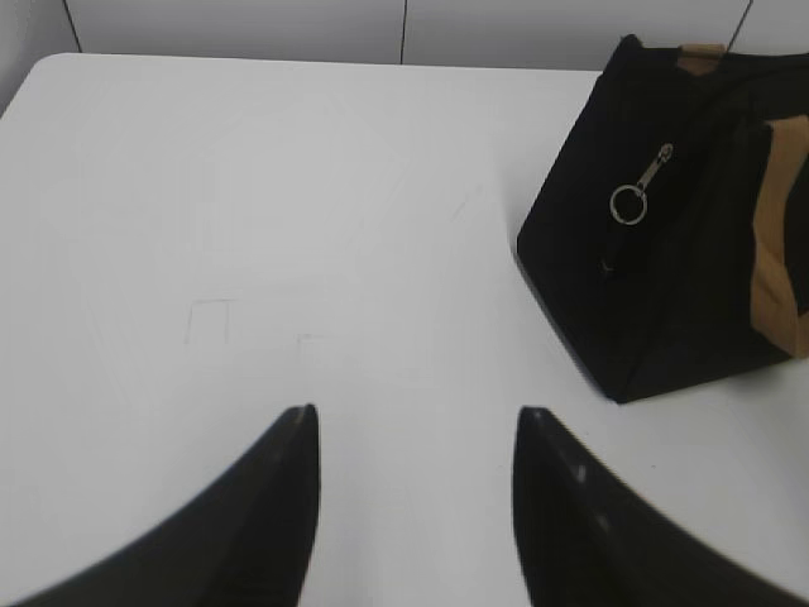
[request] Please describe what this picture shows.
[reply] The picture shows a black fabric bag with brown trim lying at the right of a plain white surface, with two dark gripper fingers visible at the bottom edge.
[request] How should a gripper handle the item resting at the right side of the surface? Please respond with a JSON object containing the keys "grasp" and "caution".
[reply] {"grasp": "Pinch a fold or raised edge of the fabric, or the brown strap if it is loose, and lift slowly.", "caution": "Avoid pulling on the ring-shaped pull, and allow for the soft material changing shape when lifted."}
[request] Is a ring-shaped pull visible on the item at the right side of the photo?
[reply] Yes, it is visible.
[request] how much further forward from the fingertips to the rectangular black fabric bag at x=657, y=280
(in cm)
[reply] 22.5 cm.
[request] If the gripper were to line up with the rectangular black fabric bag at x=657, y=280, would it shift left or right?
[reply] Going by the photo, right.
